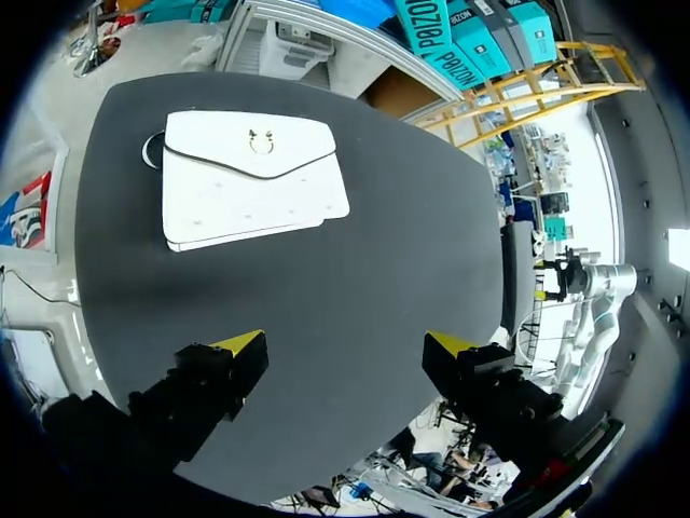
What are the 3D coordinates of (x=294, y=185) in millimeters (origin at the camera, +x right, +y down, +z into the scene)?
(-61, -88, 266)

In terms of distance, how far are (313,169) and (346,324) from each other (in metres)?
0.222

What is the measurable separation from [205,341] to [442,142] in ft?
2.259

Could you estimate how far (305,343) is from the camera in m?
0.286

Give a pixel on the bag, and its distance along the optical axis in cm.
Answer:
(248, 178), 22.8 cm

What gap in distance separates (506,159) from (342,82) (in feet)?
12.146

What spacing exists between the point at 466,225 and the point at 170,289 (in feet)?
2.218

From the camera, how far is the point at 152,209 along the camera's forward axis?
179 millimetres

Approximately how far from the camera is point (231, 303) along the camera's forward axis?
23.3 centimetres

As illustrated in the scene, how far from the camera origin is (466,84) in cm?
73.8

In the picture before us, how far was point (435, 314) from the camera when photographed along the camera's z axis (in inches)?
18.44

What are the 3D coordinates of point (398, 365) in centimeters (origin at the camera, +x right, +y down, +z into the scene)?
(10.3, 20.7, 39.5)

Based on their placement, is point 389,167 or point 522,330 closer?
point 389,167

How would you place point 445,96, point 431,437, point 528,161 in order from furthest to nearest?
point 528,161 > point 431,437 > point 445,96

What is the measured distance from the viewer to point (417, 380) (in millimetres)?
434

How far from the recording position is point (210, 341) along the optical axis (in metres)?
0.214

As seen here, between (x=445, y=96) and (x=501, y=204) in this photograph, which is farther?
(x=501, y=204)

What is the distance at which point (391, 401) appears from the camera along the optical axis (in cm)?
38.5
